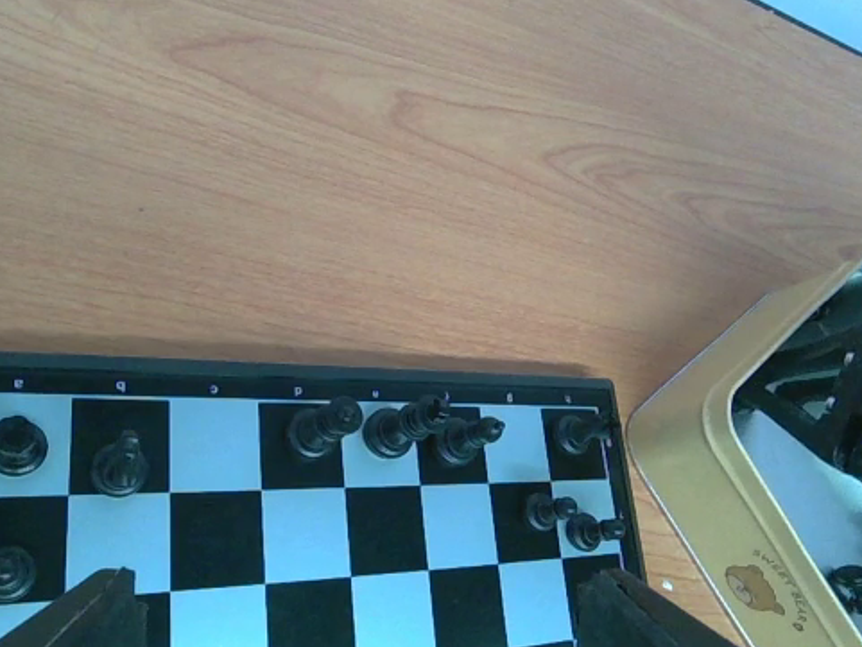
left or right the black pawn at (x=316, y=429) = left
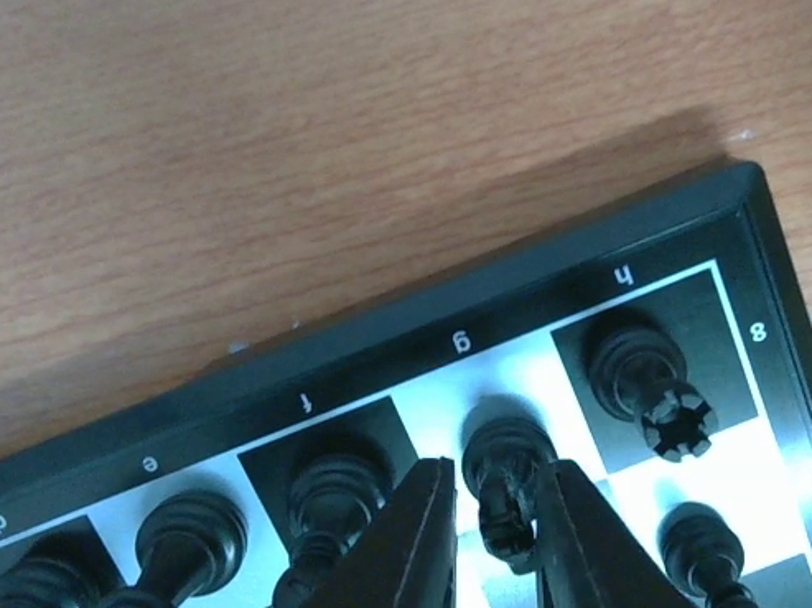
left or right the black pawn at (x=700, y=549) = right
